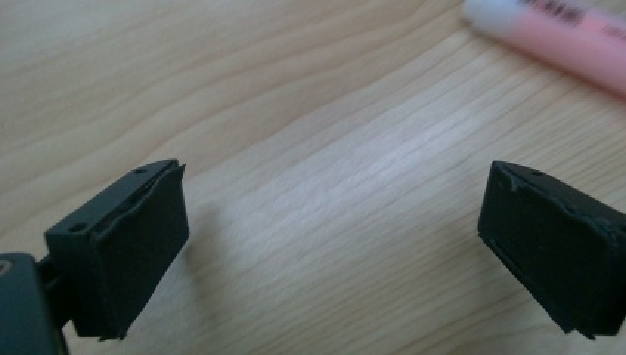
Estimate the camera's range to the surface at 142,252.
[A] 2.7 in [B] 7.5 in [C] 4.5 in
A
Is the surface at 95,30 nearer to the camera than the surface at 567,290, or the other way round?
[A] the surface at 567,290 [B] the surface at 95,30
A
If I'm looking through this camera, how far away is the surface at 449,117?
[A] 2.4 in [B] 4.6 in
B
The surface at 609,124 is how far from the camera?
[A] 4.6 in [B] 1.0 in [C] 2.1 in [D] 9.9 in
A
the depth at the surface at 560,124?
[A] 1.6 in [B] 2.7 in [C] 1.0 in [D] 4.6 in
D
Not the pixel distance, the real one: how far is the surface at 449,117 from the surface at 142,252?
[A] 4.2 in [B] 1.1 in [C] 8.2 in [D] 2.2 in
A
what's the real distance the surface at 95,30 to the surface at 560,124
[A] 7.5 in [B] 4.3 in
A
